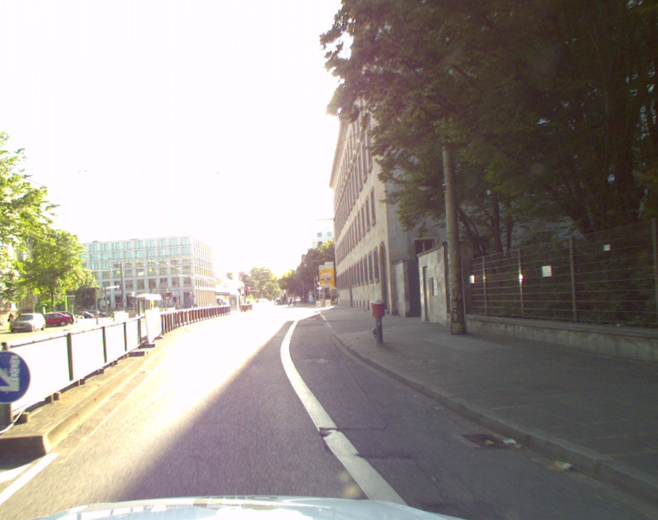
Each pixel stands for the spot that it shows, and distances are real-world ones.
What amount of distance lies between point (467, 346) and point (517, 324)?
7.51 ft

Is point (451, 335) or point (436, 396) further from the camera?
point (451, 335)

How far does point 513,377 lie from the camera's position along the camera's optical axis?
8733 millimetres

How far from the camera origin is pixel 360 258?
4972 cm

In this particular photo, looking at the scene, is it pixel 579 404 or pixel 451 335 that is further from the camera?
pixel 451 335

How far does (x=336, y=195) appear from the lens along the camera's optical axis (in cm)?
8005

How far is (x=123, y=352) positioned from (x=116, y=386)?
150 inches

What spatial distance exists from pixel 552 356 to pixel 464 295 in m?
9.61

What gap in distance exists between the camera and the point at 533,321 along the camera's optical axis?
13684mm

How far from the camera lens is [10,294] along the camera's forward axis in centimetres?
4070

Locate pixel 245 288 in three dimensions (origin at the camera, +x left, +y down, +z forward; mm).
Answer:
(11844, 3912, 69391)

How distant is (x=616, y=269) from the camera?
11737 mm

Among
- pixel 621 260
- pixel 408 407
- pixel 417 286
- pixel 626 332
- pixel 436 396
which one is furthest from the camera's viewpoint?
pixel 417 286

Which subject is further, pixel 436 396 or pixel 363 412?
pixel 436 396

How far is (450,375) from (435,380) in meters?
0.47

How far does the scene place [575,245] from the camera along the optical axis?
42.7 feet

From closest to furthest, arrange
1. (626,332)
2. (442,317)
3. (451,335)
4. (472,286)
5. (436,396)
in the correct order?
(436,396), (626,332), (451,335), (472,286), (442,317)

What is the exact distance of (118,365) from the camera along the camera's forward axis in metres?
10.4

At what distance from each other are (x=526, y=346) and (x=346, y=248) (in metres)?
54.2

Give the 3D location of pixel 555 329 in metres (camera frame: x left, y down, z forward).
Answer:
(-4.85, 1.59, 12.71)

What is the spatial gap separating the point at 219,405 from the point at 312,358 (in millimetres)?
5838

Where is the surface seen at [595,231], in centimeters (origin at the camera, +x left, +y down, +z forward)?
(-567, -55, 1293)

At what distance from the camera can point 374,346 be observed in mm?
14403
